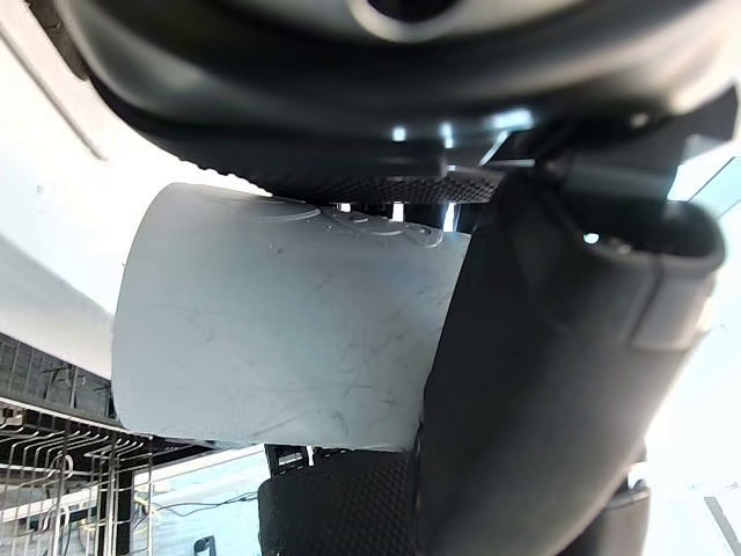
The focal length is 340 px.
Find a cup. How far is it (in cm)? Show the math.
Position in the image: (278, 337)
Edge pixels: (263, 443), (304, 205)
Apparent size = √((304 - 263)² + (443 - 205)²) = 242 px
True size ≈ 6.4 cm
Distance from the camera = focal length × true size / apparent size = 340 × 6.4 / 242 = 9.0 cm
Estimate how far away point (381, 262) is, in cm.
9.1
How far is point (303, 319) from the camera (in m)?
0.088
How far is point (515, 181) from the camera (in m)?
0.056
